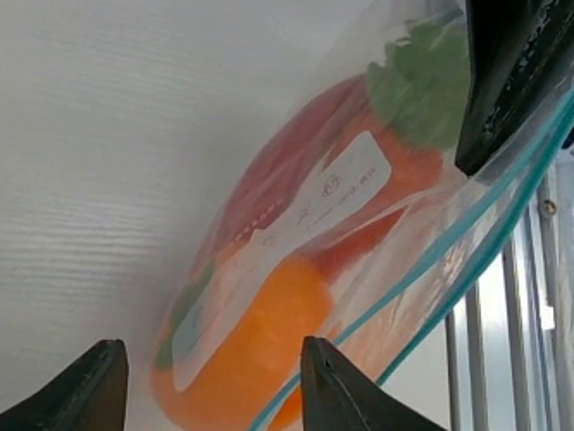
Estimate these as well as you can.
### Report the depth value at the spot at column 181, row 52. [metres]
0.398 metres

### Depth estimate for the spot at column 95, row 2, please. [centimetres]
38.5 centimetres

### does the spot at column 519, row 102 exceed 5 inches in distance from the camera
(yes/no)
Yes

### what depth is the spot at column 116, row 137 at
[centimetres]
36.3 centimetres

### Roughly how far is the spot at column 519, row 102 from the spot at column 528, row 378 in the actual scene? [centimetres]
30.3 centimetres

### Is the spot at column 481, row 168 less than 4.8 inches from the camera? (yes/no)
No

